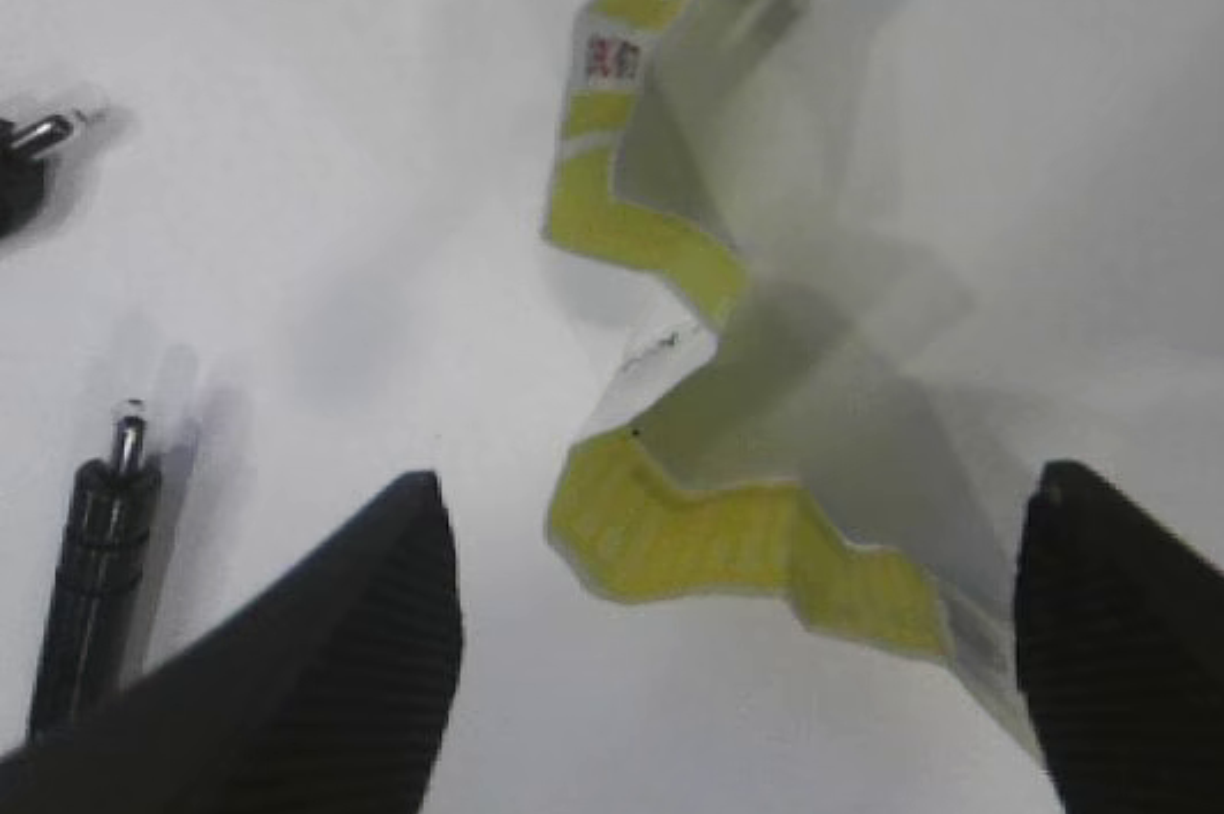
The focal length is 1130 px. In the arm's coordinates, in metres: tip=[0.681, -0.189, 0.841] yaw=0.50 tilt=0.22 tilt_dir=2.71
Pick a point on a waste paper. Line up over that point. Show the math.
Waste paper: at (737, 378)
Going straight down, the gripper lands at: (763, 364)
Error right in the image ≈ -0.004 m
Error up in the image ≈ -0.003 m
Image right, in the arm's axes = (cos(yaw), sin(yaw)) = (cos(0.50), sin(0.50)) = (0.878, 0.479)
Image up, in the arm's axes = (-sin(yaw), cos(yaw)) = (-0.479, 0.878)
Move = error right × image right + error up × image up = -0.004 × (0.878, 0.479) + (-0.003) × (-0.479, 0.878) = (-0.002, -0.005) m
Target = tip + move = (0.681, -0.189) + (-0.002, -0.005) = (0.679, -0.194) m
Distance to move = √((-0.002)² + (-0.005)²) = 0.005 m
Lined up before moving (within 0.02 m)? 0.005 < 0.02, so yes
